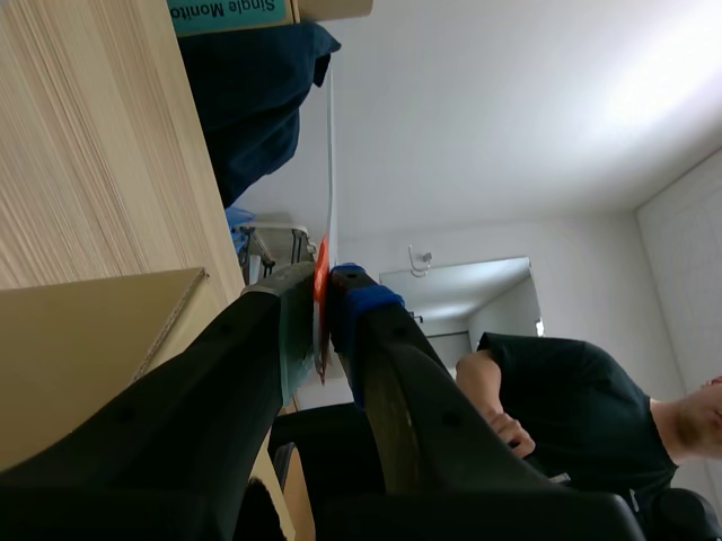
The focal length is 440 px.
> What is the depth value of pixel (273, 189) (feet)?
6.0
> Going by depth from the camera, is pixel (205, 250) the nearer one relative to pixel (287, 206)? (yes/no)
Yes
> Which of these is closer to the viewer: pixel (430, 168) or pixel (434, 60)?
pixel (434, 60)
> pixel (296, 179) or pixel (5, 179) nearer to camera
pixel (5, 179)
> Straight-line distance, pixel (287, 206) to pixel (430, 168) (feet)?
2.2
